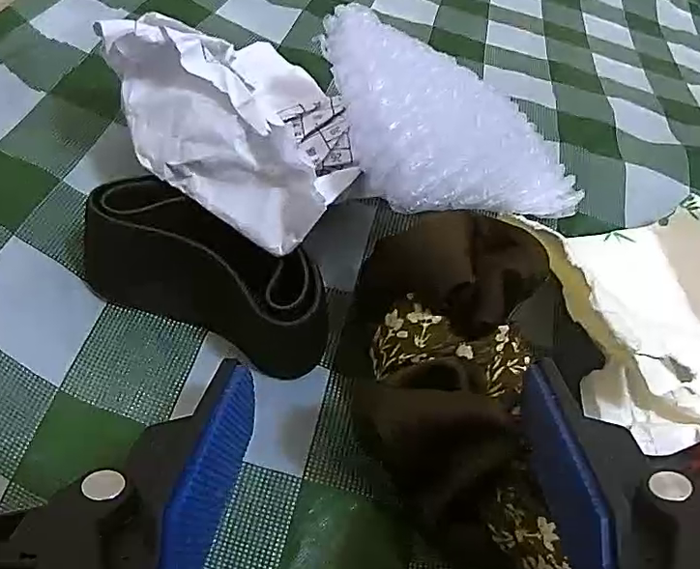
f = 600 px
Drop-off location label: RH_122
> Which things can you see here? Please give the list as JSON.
["crumpled white paper", "bubble wrap", "dark looped band", "brown floral cloth", "torn pale paper-like piece", "green and white checked tablecloth", "gripper with blue pads"]
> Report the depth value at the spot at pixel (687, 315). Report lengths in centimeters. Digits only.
16.9
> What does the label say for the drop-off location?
RH_122
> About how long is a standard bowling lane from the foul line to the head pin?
About 18 metres (60 feet)
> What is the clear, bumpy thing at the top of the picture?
It is a piece of bubble wrap.
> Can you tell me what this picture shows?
A gripper with blue pads reaches over a checked tablecloth holding a dark looped band, a brown floral cloth, crumpled white paper, bubble wrap and a torn, pale paper-like piece.
